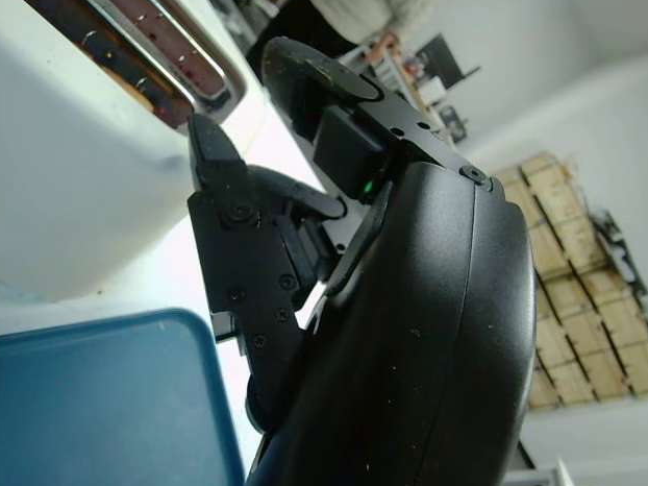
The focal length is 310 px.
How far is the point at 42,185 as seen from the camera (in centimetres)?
11.9

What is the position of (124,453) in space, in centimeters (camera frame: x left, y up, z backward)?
(12.5, -13.2, -19.2)

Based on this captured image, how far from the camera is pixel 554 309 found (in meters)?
2.732

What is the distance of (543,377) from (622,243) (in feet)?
4.203

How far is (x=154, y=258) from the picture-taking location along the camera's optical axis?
0.262 metres

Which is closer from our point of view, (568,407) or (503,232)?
(503,232)

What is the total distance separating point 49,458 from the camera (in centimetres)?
16.4

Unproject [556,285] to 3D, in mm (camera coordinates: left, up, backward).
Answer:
(-1963, -355, -2710)

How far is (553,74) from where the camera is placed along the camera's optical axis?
277.2cm

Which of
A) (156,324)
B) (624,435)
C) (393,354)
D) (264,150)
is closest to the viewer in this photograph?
(393,354)

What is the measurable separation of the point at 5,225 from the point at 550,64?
146.83 inches

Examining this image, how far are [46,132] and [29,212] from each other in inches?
1.94

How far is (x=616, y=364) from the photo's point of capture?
2.555 metres

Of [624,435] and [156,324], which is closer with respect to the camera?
[156,324]

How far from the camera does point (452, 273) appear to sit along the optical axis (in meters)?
0.063

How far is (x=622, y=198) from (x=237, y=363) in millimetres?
3397

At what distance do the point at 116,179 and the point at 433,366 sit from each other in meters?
0.127

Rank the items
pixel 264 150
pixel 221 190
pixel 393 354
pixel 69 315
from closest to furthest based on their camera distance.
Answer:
1. pixel 393 354
2. pixel 221 190
3. pixel 69 315
4. pixel 264 150

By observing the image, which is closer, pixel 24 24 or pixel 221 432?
pixel 24 24

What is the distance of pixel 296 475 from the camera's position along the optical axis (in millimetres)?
53

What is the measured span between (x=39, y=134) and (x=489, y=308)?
0.145 m

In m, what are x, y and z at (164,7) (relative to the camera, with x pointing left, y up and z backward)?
(0.085, 0.125, -0.160)

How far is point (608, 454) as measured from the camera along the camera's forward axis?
2.620 metres
